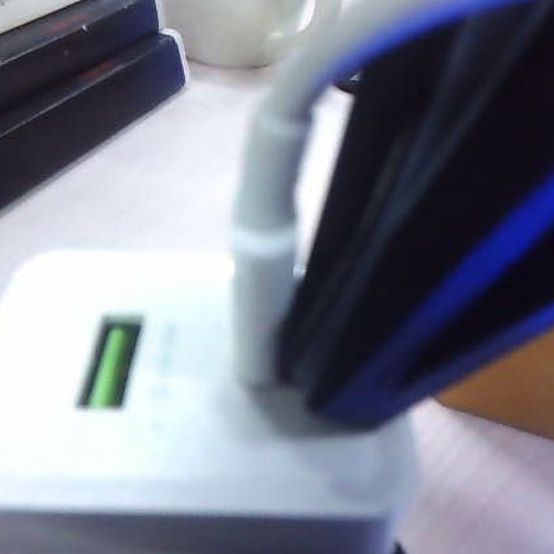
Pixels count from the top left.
- Give the position of the green-lined port in the camera frame (x right, y down, z forward), in cm.
= (-2.0, 1.4, 7.2)
